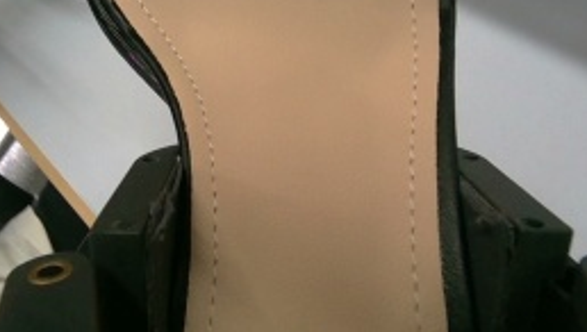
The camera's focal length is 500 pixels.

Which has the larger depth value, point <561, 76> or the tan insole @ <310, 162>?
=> point <561, 76>
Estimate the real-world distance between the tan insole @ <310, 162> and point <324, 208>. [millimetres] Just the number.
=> 8
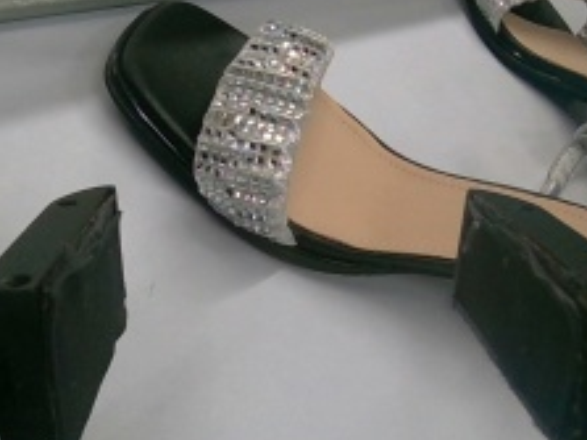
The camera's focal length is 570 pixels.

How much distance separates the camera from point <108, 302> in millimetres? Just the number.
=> 96
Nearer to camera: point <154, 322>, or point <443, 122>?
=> point <154, 322>
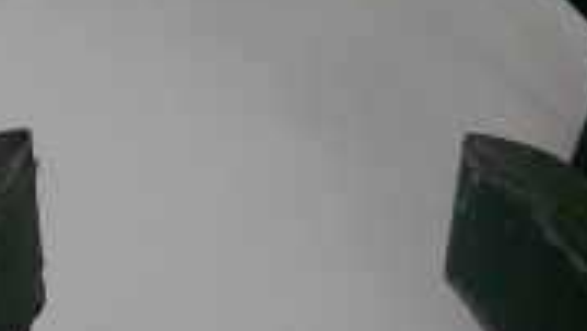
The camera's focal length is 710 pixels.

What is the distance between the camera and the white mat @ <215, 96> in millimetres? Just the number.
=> 291
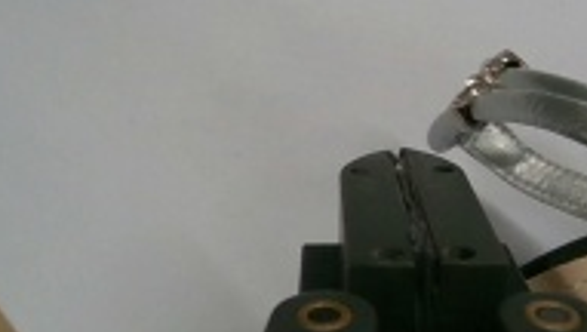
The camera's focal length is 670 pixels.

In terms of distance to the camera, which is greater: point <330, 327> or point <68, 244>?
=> point <68, 244>
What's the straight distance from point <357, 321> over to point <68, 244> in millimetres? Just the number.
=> 110
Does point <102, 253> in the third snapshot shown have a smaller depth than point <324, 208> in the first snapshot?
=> no
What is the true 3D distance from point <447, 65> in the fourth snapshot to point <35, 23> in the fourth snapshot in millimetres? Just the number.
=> 119
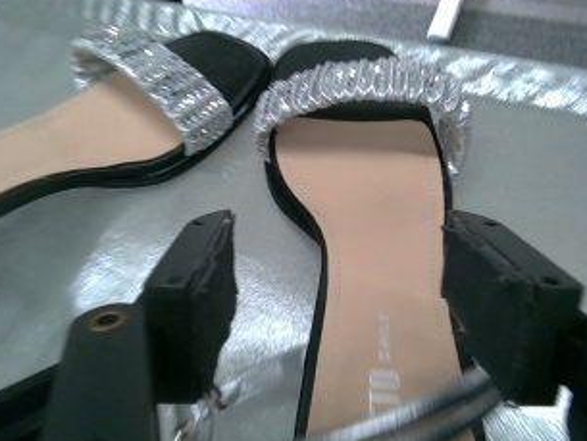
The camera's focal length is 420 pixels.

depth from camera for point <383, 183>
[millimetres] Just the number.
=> 189
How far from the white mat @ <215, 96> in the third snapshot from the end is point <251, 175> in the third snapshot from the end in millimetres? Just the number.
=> 38
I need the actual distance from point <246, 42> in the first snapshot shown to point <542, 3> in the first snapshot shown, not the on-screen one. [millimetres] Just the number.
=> 231
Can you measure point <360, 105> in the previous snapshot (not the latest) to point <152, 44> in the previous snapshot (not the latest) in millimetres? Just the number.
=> 62
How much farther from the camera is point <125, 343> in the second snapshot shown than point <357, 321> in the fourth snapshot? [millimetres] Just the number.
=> 88
